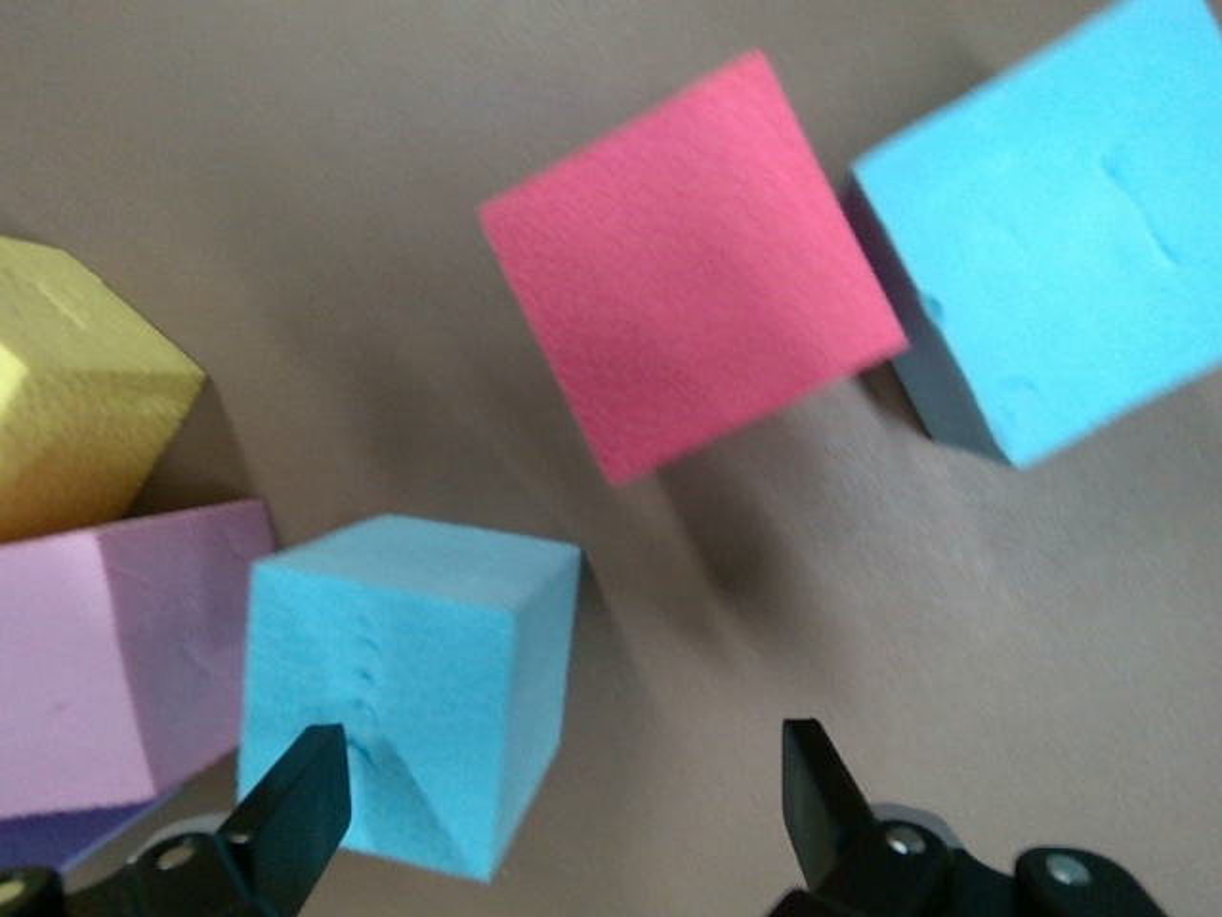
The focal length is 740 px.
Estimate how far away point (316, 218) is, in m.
0.207
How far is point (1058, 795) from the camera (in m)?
0.185
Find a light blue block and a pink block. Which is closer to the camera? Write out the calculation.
Light blue block: pixel (1045, 209), depth ≈ 12.2 cm
Pink block: pixel (125, 612), depth ≈ 16.7 cm
Compare the depths: 12.2 < 16.7
Answer: light blue block
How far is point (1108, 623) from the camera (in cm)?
17.9
